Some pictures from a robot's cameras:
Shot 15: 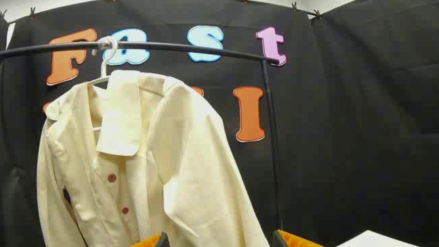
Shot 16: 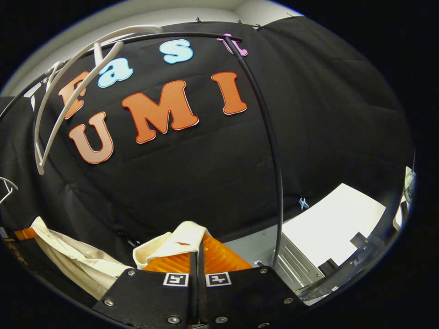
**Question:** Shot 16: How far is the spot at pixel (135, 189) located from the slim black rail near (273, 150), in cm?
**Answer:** 86.5 centimeters.

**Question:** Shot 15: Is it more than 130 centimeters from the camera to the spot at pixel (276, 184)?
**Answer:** No.

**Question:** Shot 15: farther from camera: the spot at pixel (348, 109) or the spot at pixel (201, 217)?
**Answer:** The spot at pixel (348, 109).

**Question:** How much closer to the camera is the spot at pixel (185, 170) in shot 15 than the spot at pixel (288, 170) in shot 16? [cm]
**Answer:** 79.8 centimeters.

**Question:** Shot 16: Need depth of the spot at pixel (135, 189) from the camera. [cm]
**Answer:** 83.3 centimeters.

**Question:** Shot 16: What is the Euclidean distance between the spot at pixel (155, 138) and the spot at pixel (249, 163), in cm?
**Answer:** 62.0 centimeters.

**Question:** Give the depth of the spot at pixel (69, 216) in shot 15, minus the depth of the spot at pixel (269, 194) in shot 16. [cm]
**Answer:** -78.9 centimeters.

